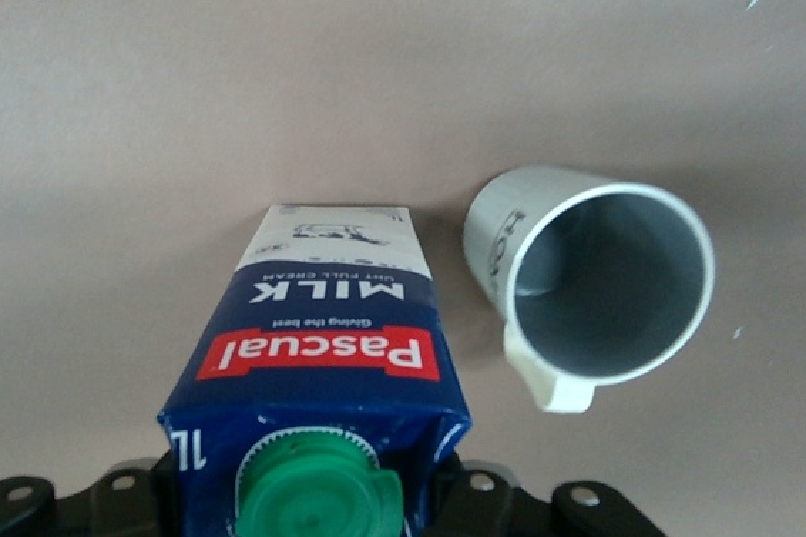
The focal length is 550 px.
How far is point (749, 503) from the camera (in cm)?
35.3
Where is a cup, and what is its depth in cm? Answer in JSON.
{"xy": [595, 265], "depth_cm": 29.2}
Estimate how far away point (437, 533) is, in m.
0.092
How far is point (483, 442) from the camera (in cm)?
33.9
